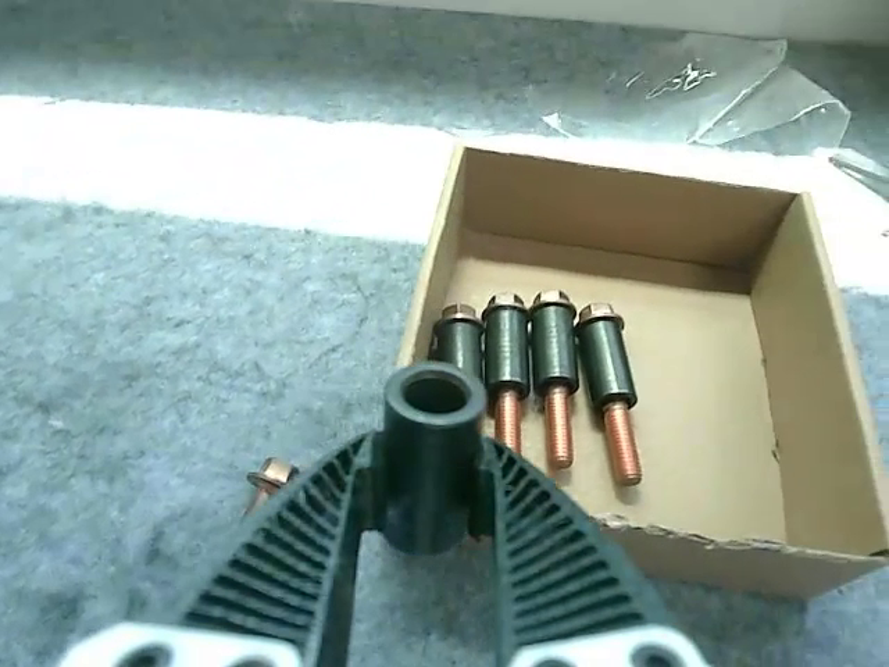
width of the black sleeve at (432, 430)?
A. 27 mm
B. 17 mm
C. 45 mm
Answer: B. 17 mm
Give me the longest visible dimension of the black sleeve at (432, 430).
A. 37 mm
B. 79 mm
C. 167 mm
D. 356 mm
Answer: A. 37 mm
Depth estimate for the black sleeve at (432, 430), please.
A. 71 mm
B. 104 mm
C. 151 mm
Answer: B. 104 mm
